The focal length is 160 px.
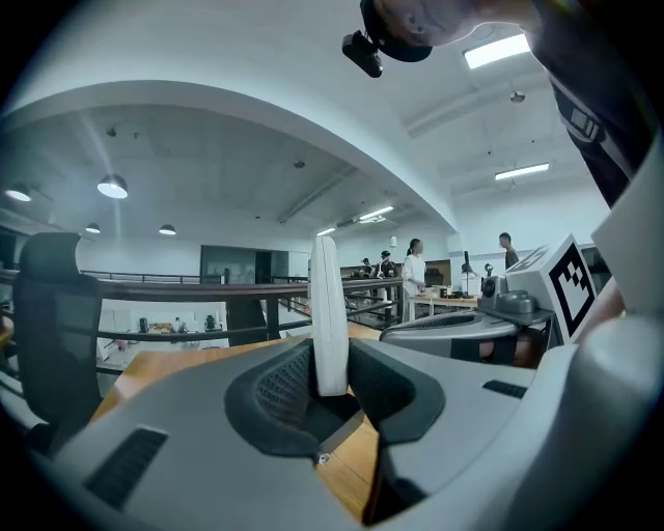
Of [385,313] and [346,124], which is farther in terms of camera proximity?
[385,313]

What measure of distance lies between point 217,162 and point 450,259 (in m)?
7.068

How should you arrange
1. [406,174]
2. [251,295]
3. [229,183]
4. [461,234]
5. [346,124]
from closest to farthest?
[251,295]
[346,124]
[406,174]
[229,183]
[461,234]

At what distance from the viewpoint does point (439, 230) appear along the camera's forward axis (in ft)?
15.740

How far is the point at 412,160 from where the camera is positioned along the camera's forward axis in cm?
228.3

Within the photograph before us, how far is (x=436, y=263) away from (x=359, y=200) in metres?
3.420

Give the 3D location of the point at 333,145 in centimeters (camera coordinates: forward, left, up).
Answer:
(129.5, -0.2, 113.0)

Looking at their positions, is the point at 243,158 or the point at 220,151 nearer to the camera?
the point at 220,151

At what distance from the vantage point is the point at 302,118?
974mm

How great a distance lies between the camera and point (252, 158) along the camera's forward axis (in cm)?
284.5

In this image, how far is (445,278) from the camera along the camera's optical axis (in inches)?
181.73

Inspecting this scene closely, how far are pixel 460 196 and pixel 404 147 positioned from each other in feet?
12.002

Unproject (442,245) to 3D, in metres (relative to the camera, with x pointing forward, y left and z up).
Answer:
(4.728, -3.739, 0.624)

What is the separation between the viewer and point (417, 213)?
5.303 meters

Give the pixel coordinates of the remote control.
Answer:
(325, 311)

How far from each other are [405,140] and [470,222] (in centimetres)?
364.4

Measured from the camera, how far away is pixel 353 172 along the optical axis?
3.551m

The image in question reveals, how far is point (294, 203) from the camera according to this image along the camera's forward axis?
511.7cm
